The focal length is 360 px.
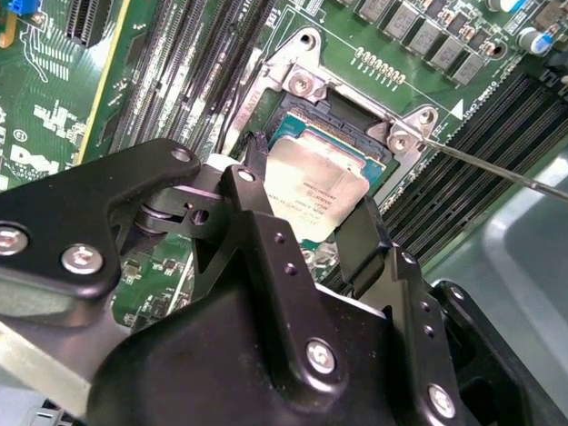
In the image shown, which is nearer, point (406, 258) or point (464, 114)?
point (406, 258)

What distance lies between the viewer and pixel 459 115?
144mm

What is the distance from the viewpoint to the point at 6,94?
0.440ft

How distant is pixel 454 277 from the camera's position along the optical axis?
181 millimetres

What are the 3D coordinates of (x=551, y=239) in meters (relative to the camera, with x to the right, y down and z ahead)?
(0.111, 0.011, 0.149)

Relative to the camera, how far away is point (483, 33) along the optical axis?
126 mm

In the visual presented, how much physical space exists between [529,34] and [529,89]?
0.068 feet

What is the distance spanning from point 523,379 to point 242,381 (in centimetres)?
7.8

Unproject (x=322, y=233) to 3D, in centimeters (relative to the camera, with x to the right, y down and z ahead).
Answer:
(1.7, 0.9, 15.9)

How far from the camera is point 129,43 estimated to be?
106 mm

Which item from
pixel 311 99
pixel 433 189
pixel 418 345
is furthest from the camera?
pixel 433 189

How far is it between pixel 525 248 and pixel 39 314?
6.91 inches

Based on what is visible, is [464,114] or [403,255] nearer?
[403,255]

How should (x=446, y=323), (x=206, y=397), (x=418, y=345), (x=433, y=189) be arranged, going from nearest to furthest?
1. (x=206, y=397)
2. (x=418, y=345)
3. (x=446, y=323)
4. (x=433, y=189)

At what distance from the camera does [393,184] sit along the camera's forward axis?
16.2cm

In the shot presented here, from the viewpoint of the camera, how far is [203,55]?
127 mm

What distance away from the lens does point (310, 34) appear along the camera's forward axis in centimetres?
12.5

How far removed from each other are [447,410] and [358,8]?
11.6cm

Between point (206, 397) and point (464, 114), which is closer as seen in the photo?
point (206, 397)

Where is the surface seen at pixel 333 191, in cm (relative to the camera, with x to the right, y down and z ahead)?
(2.0, -0.9, 14.7)

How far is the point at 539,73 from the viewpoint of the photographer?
0.406ft

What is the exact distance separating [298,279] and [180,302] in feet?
0.478

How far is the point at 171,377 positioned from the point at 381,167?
0.395 ft
